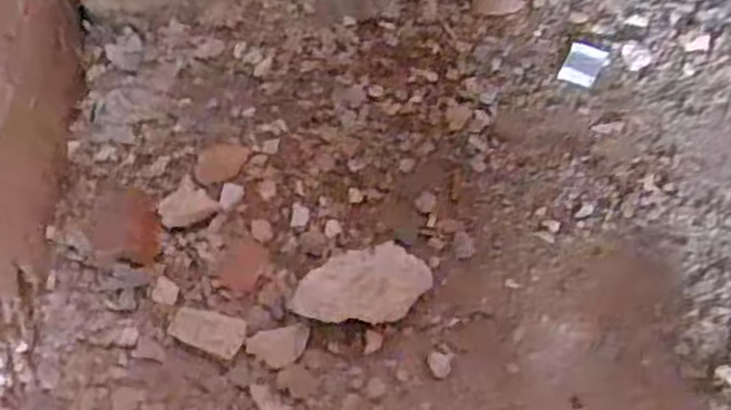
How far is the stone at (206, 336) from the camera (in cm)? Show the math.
Endpoints: (171, 318), (243, 342)
Actual span ≈ 6.6 cm
Span in pixels = √((243 − 171)² + (342 − 318)²) = 76 px
Focal length ≈ 770 px
Distance from the camera = focal length × actual span ÷ span in pixels = 770 × 6.6 ÷ 76 = 66.9 cm
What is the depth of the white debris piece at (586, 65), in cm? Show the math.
Endpoints: (591, 45), (575, 84)
Actual span ≈ 4.5 cm
Span in pixels = √((591 − 575)² + (84 − 45)²) = 42 px
Distance from the camera = focal length × actual span ÷ span in pixels = 770 × 4.5 ÷ 42 = 82.5 cm
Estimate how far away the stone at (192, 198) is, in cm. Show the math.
Endpoints: (205, 189), (167, 228)
Actual span ≈ 5.1 cm
Span in pixels = √((205 − 167)² + (228 − 189)²) = 54 px
Distance from the camera = focal length × actual span ÷ span in pixels = 770 × 5.1 ÷ 54 = 72.7 cm
